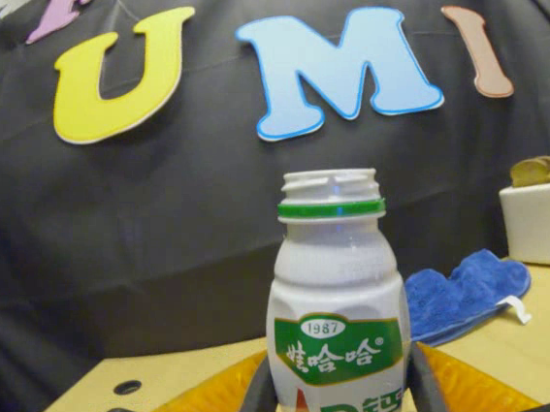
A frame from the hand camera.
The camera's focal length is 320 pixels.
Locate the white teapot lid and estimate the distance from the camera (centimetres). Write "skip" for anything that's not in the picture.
skip

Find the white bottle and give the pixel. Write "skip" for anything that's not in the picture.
(x=334, y=268)

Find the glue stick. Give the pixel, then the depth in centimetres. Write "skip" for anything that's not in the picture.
skip

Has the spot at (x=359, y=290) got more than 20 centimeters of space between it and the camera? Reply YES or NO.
NO.

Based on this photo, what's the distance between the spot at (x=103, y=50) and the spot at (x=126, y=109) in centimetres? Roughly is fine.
23

